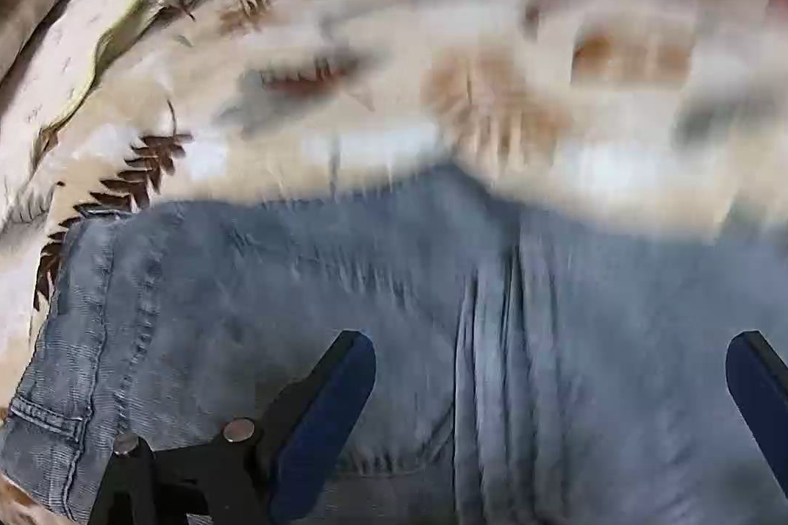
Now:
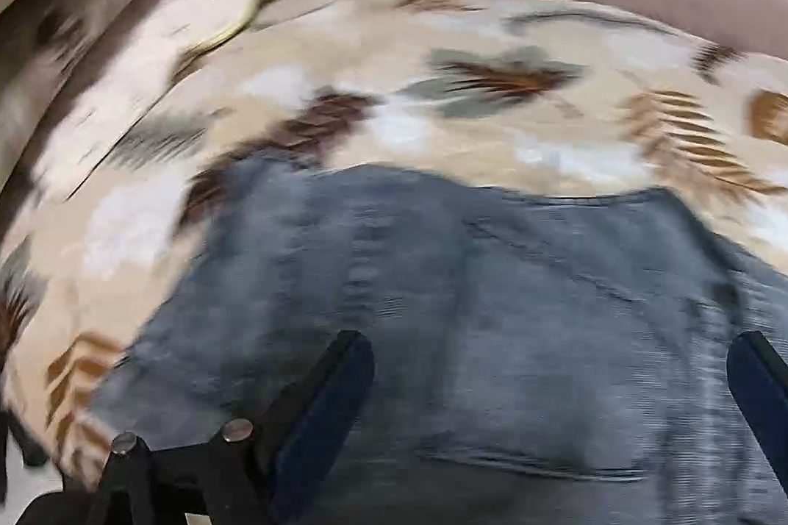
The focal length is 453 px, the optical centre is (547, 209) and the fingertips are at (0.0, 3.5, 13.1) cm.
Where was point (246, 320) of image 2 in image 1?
[78, 365]
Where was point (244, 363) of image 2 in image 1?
[78, 402]
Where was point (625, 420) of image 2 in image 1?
[398, 410]
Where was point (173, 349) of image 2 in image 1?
[36, 401]
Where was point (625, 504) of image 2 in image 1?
[399, 501]
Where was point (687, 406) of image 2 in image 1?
[468, 391]
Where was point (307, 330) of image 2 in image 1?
[119, 364]
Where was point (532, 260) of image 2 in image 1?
[291, 264]
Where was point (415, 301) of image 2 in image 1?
[190, 322]
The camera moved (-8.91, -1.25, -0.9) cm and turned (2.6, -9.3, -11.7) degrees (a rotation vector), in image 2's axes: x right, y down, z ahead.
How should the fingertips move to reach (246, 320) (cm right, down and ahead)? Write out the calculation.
Same point in image 1: (78, 365)
Lens distortion: too large to triangulate
Estimated depth: about 16.8 cm
Right of the camera: about -13.6 cm
Down from the camera: about 5.0 cm
From the fingertips = (right, down, depth) - fingertips = (-13.6, 5.0, 16.8) - (0.0, 3.5, 13.1) = (-13.6, 1.5, 3.7) cm
Would the fingertips close on that exact spot? no
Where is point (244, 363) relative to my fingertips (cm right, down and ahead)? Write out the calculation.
Same point in image 1: (78, 402)
Lens distortion: too large to triangulate
Estimated depth: about 15.3 cm
Right of the camera: about -12.8 cm
Down from the camera: about 6.5 cm
From the fingertips = (right, down, depth) - fingertips = (-12.8, 6.5, 15.3) - (0.0, 3.5, 13.1) = (-12.8, 3.0, 2.2) cm
Would the fingertips close on that exact spot? no
